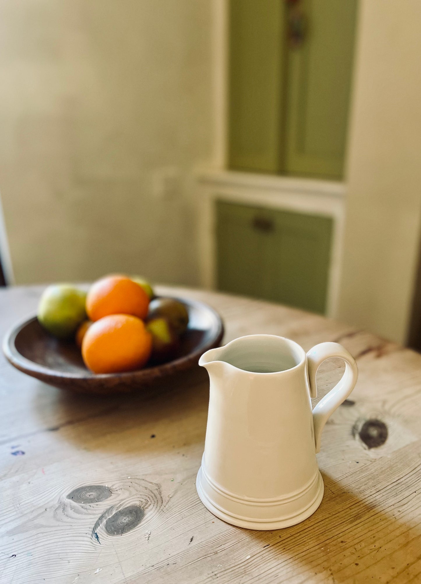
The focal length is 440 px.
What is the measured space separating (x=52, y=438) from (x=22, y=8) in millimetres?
1614

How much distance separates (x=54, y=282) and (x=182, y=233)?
688 mm

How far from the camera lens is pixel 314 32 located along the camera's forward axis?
5.58 feet

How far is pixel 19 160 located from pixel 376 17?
1.34m

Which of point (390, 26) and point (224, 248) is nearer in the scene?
point (390, 26)

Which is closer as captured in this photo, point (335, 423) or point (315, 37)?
point (335, 423)

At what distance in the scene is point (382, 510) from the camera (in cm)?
48

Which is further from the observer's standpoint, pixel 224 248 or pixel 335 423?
pixel 224 248

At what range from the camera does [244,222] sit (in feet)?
6.97

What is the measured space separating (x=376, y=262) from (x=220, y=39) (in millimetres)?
1328

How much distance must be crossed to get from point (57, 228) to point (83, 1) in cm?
88

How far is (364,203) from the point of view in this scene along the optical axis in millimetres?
1573

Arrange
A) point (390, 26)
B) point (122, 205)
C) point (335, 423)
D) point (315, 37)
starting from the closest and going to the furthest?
point (335, 423) → point (390, 26) → point (315, 37) → point (122, 205)

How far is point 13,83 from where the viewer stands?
1.63 m

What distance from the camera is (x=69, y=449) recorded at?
0.59m

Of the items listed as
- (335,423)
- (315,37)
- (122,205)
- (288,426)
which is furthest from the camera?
(122,205)

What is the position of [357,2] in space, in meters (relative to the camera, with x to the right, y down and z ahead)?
(0.51, -1.00, 1.54)

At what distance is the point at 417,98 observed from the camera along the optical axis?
1358mm

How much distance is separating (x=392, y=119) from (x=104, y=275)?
1351mm

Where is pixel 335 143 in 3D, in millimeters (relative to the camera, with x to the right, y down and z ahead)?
(488, -582, 1738)

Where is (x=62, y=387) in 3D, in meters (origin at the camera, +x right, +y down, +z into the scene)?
(-0.21, 0.14, 0.64)

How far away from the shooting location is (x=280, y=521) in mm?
452

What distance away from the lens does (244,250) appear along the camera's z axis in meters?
2.17
